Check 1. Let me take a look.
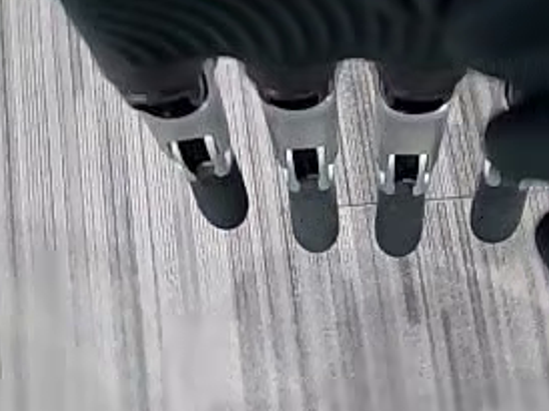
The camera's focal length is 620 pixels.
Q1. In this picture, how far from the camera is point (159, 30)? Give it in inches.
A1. 3.8 inches

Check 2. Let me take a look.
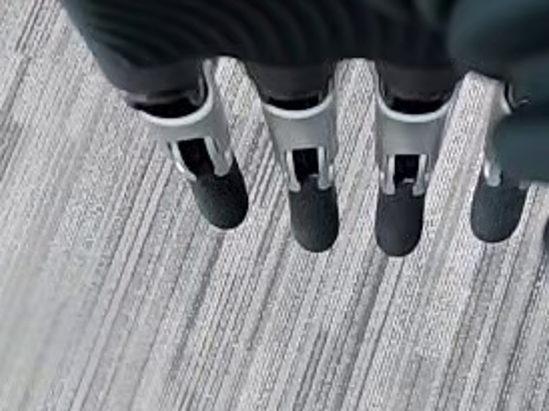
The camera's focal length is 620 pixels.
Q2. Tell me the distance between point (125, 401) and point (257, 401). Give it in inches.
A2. 4.7 inches

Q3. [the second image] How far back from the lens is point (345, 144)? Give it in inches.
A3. 23.0 inches

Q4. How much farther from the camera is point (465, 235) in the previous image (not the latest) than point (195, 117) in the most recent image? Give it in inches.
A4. 16.2 inches

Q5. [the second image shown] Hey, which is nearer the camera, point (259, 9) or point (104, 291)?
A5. point (259, 9)

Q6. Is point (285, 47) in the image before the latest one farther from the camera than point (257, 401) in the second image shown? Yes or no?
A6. no

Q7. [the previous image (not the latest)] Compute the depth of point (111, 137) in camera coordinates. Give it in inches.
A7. 22.7 inches

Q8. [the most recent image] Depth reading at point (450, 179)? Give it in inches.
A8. 21.7 inches

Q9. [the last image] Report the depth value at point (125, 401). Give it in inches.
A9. 22.0 inches

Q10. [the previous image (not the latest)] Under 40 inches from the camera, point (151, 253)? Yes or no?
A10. yes

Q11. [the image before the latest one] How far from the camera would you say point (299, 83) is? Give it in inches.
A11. 5.0 inches

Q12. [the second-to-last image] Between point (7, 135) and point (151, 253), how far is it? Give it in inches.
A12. 5.9 inches

